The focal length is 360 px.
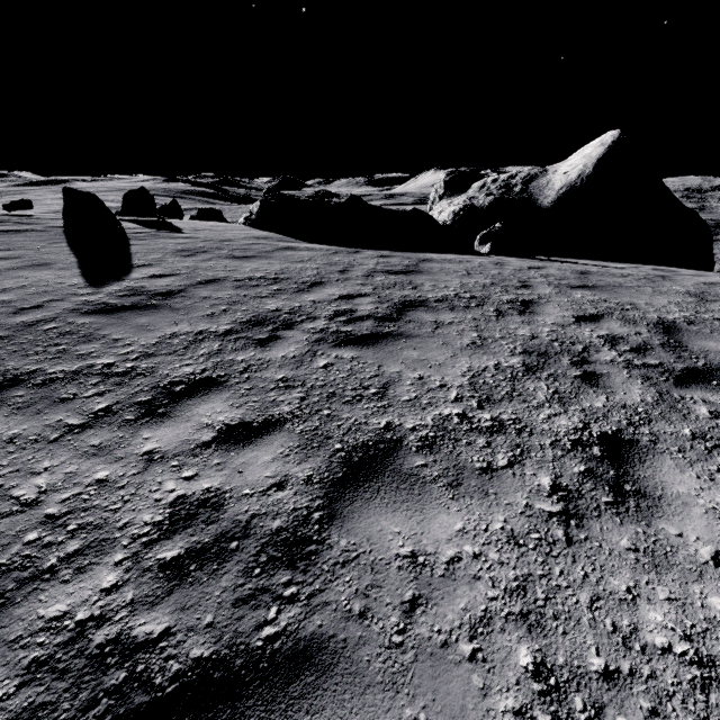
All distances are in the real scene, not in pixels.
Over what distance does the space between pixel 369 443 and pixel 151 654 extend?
75.8 inches

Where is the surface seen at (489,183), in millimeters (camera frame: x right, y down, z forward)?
(7738, -10484, 21438)

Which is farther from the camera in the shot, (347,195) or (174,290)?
(347,195)

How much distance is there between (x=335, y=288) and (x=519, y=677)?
636 cm

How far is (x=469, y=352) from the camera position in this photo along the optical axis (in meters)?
4.83

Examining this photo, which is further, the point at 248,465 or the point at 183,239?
the point at 183,239

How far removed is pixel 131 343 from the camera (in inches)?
190

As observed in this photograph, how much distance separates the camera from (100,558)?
2195mm

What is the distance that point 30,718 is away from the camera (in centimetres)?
156

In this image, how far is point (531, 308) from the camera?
21.2 ft

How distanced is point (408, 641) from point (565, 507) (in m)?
1.50

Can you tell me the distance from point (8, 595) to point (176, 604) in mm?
943

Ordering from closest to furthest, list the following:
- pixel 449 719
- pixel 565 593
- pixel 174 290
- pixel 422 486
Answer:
pixel 449 719 → pixel 565 593 → pixel 422 486 → pixel 174 290

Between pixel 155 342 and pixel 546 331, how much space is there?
5684mm

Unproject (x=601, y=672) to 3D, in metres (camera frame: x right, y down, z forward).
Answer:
(1.17, 1.51, 1.74)

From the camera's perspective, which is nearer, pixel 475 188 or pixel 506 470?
pixel 506 470

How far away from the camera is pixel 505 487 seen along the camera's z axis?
2.76 m

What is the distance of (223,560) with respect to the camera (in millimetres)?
2201

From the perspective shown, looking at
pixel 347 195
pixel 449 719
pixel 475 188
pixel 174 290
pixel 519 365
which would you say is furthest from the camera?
pixel 475 188

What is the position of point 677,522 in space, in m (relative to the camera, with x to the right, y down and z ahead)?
(2.22, 1.13, 2.51)

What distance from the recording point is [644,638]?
187cm

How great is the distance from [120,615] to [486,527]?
2213 mm

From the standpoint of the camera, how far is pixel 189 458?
2965 millimetres
